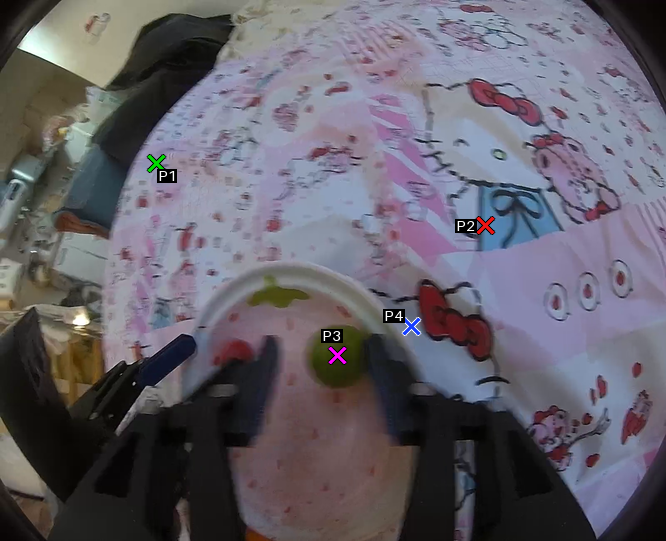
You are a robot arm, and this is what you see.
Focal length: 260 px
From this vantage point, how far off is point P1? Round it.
33 centimetres.
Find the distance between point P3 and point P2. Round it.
10 centimetres.
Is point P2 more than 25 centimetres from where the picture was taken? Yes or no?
No.
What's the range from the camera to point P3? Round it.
11 centimetres.
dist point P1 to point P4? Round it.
43 centimetres.
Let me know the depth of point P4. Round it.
13 centimetres.
